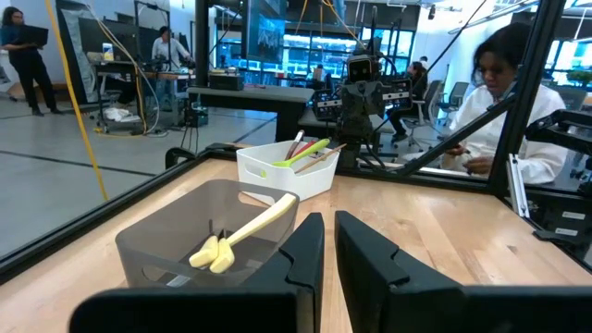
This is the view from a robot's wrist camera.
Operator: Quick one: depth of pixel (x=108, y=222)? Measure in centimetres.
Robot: approx. 45.1 cm
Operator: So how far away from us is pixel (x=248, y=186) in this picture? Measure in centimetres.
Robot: approx. 43.8 cm
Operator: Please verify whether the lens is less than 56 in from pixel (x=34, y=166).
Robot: no
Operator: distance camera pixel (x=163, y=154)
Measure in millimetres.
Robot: approx. 3489 mm
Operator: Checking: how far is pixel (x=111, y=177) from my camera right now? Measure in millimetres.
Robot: approx. 2724 mm
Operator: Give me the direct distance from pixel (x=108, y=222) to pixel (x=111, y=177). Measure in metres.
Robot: approx. 2.682 m
